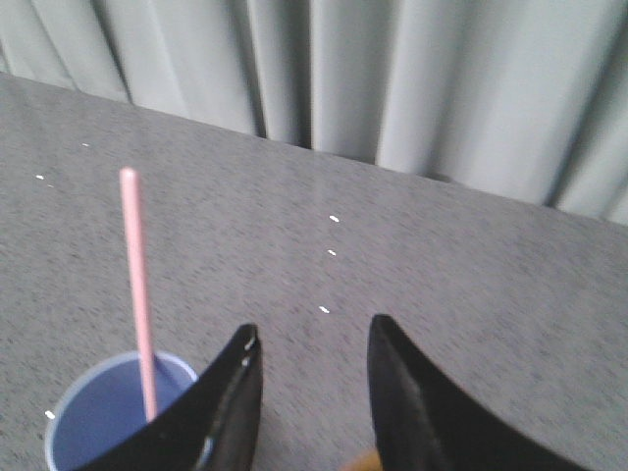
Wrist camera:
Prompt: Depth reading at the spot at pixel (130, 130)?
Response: 62.3cm

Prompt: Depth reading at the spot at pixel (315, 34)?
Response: 49.9cm

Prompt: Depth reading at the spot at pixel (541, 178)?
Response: 48.7cm

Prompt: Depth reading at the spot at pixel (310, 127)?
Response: 61.5cm

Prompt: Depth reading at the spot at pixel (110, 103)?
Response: 67.2cm

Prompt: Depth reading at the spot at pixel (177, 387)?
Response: 28.3cm

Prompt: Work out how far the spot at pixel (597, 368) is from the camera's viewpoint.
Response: 37.4cm

